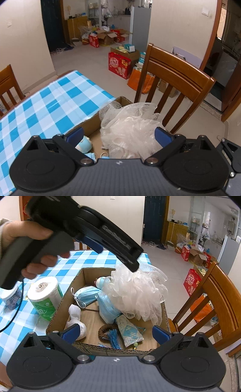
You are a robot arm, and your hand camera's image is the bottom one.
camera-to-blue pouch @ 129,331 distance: 24.2 cm
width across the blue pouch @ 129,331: 3.9 cm
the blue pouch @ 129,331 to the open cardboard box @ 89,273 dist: 23.3 cm
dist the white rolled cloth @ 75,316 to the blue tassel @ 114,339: 11.4 cm
